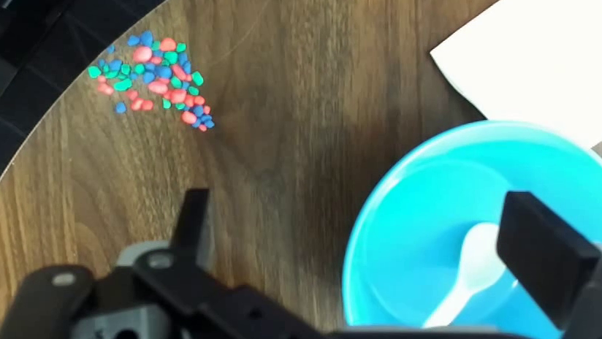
distance from camera to the surface at (44, 145)? Answer in inches.
About 12.3 in
For this photo, is the surface at (111, 318) or the surface at (294, 119) closer to the camera?
The surface at (111, 318)
Relative to the camera, is the surface at (321, 126) nearer than the surface at (460, 136)? Yes or no?
No
For this image, determine the depth of the surface at (142, 142). Answer in inches.
About 12.8 in
How far are the surface at (258, 104) and the surface at (44, 145) from each other? Answer in inches.
About 5.2 in
